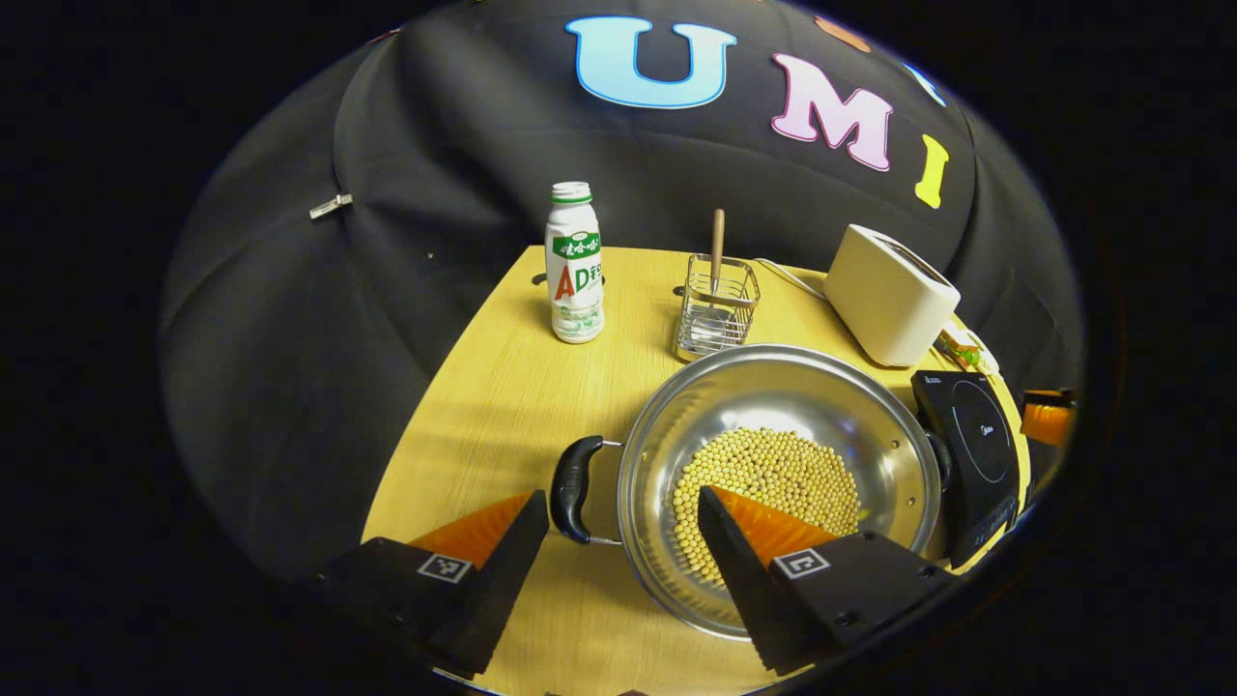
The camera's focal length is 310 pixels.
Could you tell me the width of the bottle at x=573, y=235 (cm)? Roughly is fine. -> approx. 5 cm
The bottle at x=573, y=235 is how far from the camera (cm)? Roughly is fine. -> approx. 26 cm
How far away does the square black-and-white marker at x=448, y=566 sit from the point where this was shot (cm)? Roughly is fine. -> approx. 6 cm
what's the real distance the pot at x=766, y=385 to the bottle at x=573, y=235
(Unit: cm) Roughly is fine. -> approx. 24 cm
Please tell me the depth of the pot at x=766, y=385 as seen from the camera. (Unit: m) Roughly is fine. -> approx. 0.27 m
